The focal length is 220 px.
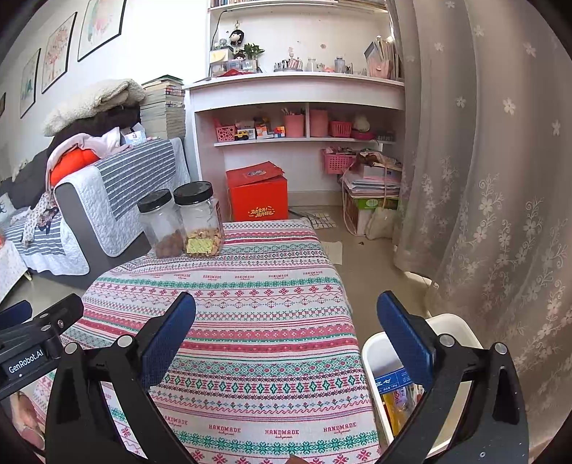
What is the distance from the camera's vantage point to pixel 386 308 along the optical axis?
9.5cm

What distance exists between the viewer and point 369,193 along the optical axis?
0.927 metres

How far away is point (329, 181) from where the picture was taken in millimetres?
1338

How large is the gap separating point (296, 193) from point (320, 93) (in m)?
0.708

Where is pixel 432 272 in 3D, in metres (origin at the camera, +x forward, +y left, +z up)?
(0.695, -0.545, -0.150)

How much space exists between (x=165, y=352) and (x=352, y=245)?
100.5 cm

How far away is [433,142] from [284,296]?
625 mm

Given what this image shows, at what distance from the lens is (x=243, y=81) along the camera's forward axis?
0.694 m

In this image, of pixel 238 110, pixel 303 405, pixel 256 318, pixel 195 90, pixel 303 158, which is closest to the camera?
pixel 303 405

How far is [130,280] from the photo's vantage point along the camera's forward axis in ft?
1.426

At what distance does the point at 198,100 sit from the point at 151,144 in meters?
0.292

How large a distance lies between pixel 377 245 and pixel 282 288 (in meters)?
0.714

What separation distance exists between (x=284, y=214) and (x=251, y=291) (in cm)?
67.1

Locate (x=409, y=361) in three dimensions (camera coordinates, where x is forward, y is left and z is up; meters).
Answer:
(0.068, -0.049, -0.052)

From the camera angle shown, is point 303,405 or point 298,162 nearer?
point 303,405

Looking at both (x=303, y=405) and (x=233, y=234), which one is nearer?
(x=303, y=405)

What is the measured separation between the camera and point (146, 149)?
0.760 metres

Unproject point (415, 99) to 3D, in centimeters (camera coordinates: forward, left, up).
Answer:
(58.3, -45.1, 46.4)

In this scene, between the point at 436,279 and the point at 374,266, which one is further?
the point at 374,266

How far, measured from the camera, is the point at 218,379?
0.256m

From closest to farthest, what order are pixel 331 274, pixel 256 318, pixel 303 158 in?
pixel 256 318
pixel 331 274
pixel 303 158

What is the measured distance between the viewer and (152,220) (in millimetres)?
458

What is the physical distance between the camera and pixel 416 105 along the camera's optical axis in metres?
0.591
